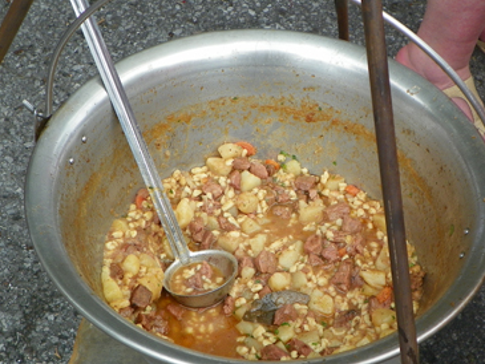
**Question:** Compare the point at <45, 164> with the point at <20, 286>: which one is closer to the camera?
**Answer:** The point at <45, 164> is nearer.

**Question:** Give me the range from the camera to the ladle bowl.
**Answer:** 1.22 m.

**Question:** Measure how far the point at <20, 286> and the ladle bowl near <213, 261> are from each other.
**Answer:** roughly 0.31 m

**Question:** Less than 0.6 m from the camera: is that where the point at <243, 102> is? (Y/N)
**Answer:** N

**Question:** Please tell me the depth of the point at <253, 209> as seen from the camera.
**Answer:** It's 1.27 m away.

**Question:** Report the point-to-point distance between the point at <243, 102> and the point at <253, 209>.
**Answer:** Roughly 0.13 m.

